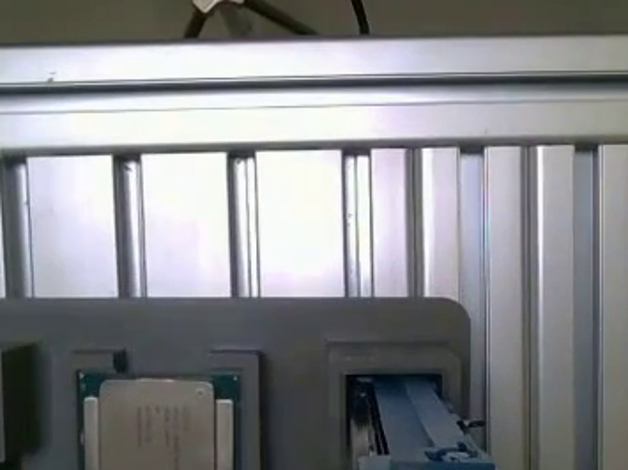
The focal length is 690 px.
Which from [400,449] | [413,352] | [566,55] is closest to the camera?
[400,449]

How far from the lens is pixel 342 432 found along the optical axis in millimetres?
202

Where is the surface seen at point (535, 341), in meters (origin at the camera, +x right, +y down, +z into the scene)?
(0.078, 0.038, 0.238)

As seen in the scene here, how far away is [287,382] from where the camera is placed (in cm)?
23.1

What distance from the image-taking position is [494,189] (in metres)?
0.241

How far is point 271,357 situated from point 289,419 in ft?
0.072

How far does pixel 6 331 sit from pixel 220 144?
96 millimetres

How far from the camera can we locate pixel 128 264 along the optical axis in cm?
24.6

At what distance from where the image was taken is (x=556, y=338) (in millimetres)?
237

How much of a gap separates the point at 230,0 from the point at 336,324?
2.137 ft

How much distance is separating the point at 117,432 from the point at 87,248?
6.5 cm

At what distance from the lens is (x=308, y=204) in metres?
0.243

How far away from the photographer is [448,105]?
0.242m

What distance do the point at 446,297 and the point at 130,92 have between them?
130 millimetres

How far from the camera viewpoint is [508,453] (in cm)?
23.6

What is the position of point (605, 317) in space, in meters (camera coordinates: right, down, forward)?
(0.103, 0.029, 0.237)

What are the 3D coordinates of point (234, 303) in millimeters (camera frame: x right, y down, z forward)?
(-27, 23, 235)

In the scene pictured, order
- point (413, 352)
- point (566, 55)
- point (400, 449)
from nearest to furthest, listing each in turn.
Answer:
point (400, 449), point (413, 352), point (566, 55)

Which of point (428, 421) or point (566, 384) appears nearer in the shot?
point (428, 421)

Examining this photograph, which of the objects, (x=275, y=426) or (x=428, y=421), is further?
(x=275, y=426)

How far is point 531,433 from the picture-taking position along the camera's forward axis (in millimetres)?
237

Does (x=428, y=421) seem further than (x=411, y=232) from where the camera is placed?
No
